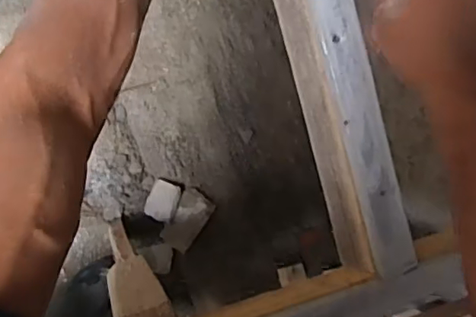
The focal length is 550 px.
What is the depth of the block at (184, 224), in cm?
134.7
